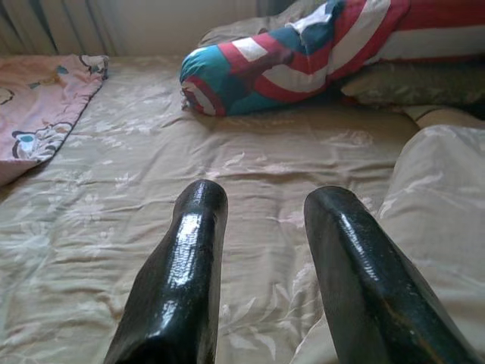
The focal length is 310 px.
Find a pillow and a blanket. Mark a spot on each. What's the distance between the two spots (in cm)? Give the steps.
Pillow: at (386, 83), depth ≈ 83.5 cm
Blanket: at (46, 91), depth ≈ 99.4 cm
Gap across the image ≈ 104.1 cm
Depth gap = 99.4 - 83.5 = 15.9 cm
Total distance = √(gap across the image² + depth gap²) = √(104.1² + 15.9²) = 105.3 cm
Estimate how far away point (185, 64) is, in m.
0.869
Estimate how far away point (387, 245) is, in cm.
6.8
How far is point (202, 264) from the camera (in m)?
0.062
